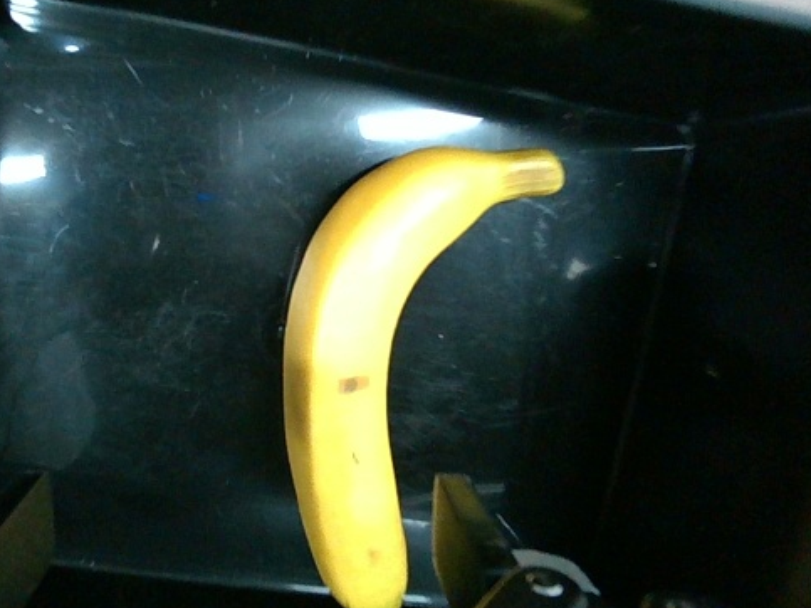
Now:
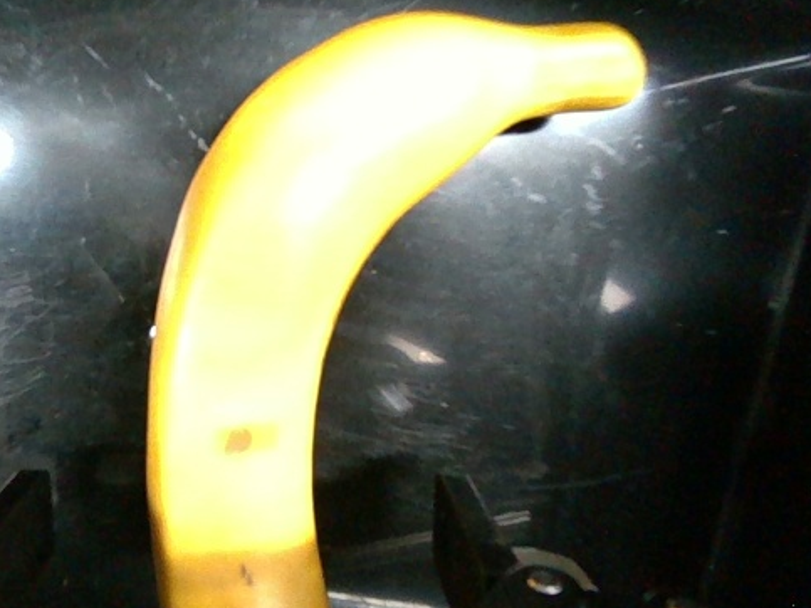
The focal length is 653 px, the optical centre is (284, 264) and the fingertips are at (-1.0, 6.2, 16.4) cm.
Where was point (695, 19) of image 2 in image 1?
[598, 131]
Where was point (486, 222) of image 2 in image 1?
[476, 256]
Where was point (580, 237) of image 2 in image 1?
[532, 263]
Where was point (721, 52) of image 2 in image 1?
[614, 149]
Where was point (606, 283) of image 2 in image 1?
[549, 289]
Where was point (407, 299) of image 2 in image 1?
[430, 304]
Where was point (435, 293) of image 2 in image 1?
[447, 299]
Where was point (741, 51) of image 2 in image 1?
[626, 148]
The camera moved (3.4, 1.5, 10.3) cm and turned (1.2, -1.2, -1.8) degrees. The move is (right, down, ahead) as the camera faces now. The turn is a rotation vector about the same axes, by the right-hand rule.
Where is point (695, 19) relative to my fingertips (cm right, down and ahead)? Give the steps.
Same point in image 1: (598, 131)
Lens distortion: small
Corrected for the turn = (598, 131) rotated by (-1.2, 1.2, 1.8) degrees = (618, 154)
Shift in y = 154 - 19 = 135 px
Pixels from centre = 154 - 264 = -110 px
Depth = (focal length × move down - pixels from centre × move ahead) / shift = (653 × 1.5 - (-110) × 10.3) / 135 = (979.5 - (-1133)) / 135 = 2112.5 / 135 = 15.6 cm
Right of the camera ≈ 10.0 cm
Down from the camera ≈ -5.9 cm
From the fingertips = (right, down, depth) - fingertips = (10.0, -5.9, 15.6) - (-1.0, 6.2, 16.4) = (11.0, -12.1, -0.8) cm
Between the fingers? no
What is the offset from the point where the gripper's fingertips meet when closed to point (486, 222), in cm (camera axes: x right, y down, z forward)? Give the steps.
Same point in image 1: (476, 256)
Lens distortion: small
Corrected for the turn = (476, 256) rotated by (-1.2, 1.2, 1.8) degrees = (491, 276)
Shift in y = 276 - 222 = 54 px
Pixels from centre = 276 - 264 = 12 px
Depth = (focal length × move down - pixels from centre × move ahead) / shift = (653 × 1.5 - 12 × 10.3) / 54 = (979.5 - 123.6) / 54 = 855.9 / 54 = 15.8 cm
Right of the camera = (x - centre x) × depth / focal length = (486 - 284) × 15.8 / 653 = 4.9 cm
Down from the camera = (y - centre y) × depth / focal length = (222 - 264) × 15.8 / 653 = -1.0 cm
From the fingertips = (right, down, depth) - fingertips = (4.9, -1.0, 15.8) - (-1.0, 6.2, 16.4) = (5.9, -7.2, -0.6) cm
Between the fingers? no
